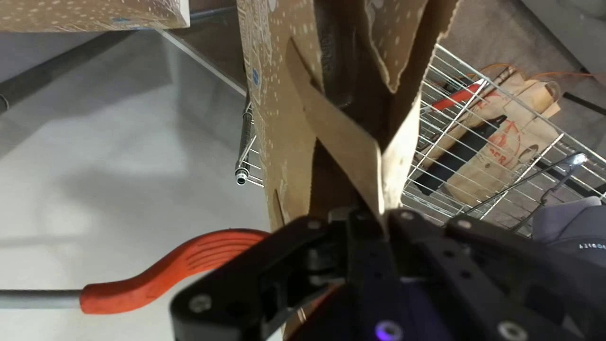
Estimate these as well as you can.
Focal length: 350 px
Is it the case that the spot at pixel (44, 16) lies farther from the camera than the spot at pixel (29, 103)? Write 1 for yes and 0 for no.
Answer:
0
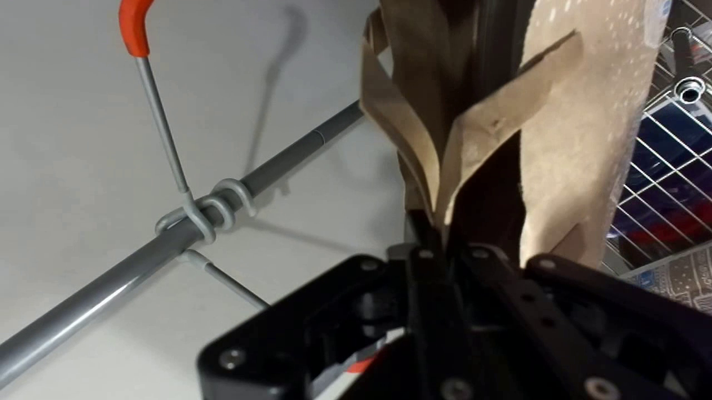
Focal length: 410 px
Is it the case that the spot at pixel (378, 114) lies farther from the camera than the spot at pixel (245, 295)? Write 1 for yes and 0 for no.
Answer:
0
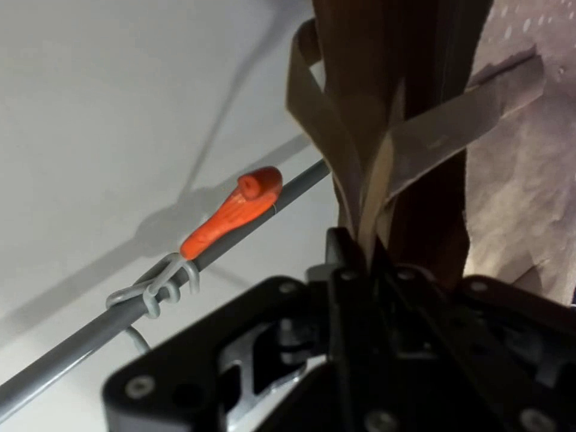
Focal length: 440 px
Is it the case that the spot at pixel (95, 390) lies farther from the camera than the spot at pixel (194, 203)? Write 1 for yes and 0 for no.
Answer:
0
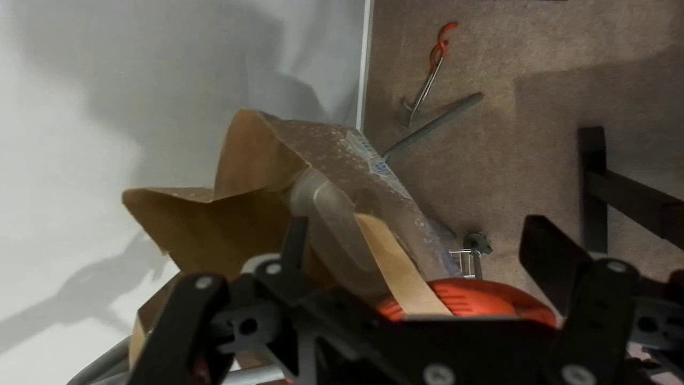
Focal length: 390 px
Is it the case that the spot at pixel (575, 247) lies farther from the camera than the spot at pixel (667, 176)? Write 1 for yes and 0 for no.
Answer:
0
